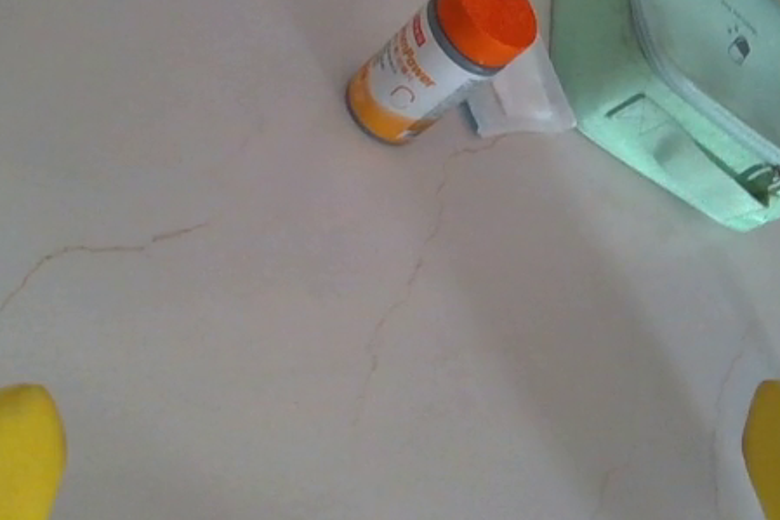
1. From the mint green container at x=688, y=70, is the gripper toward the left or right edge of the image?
left
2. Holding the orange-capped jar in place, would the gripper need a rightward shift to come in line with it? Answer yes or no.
yes
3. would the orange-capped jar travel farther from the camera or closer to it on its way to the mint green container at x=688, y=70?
farther
